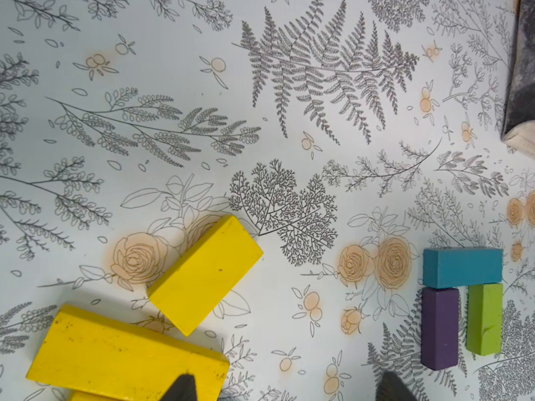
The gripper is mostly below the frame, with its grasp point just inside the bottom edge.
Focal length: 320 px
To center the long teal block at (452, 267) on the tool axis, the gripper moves 14 centimetres right and 7 centimetres down.
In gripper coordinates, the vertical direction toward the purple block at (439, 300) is down.
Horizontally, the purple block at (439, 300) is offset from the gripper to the right.
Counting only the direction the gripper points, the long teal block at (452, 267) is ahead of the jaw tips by 16 centimetres.
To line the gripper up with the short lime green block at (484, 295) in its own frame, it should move 18 centimetres right and 11 centimetres down.
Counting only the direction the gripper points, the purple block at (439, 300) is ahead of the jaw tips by 14 centimetres.
